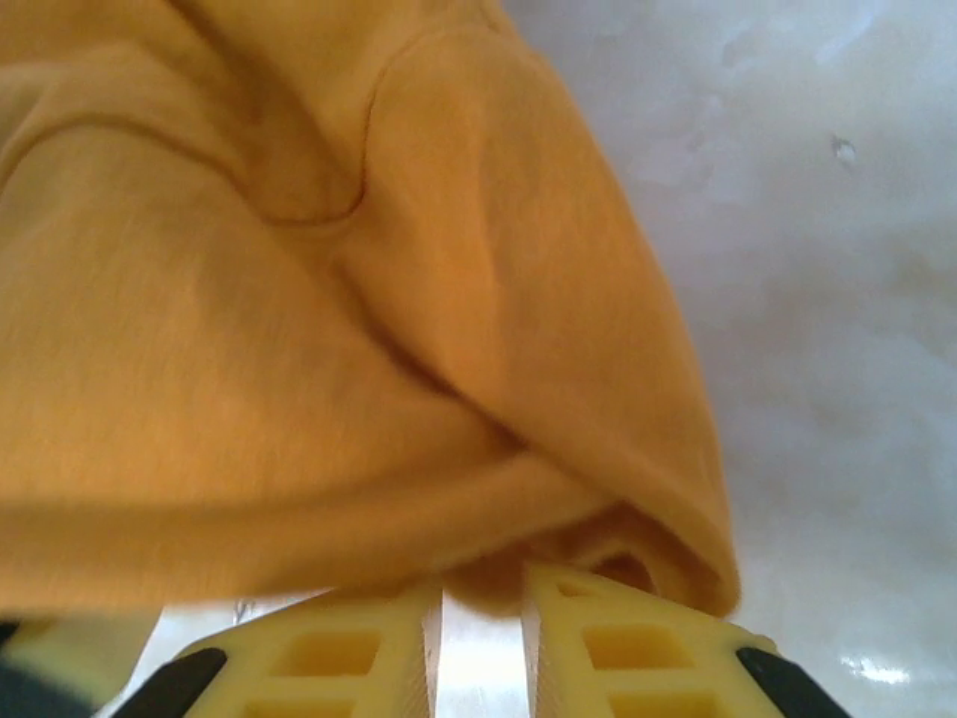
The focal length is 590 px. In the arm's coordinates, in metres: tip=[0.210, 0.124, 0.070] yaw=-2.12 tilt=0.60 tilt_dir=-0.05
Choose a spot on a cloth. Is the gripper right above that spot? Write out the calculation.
Cloth: pixel (344, 328)
Where the gripper would land: (484, 585)
Gap right in the picture ≈ -0.019 m
Gap up in the picture ≈ 0.040 m
Picture right, in the arm's axes = (cos(yaw), sin(yaw)) = (cos(-2.12), sin(-2.12)) = (-0.522, -0.853)
Picture up, in the arm's axes = (-sin(yaw), cos(yaw)) = (0.853, -0.522)
Move = gap right × picture right + gap up × picture up = -0.019 × (-0.522, -0.853) + 0.040 × (0.853, -0.522) = (0.044, -0.005) m
Target = tip + move = (0.210, 0.124) + (0.044, -0.005) = (0.254, 0.119) m
Length of the move = √(0.044² + (-0.005)²) = 0.044 m
Lined up (within 0.02 m)? 0.044 ≥ 0.02, so no
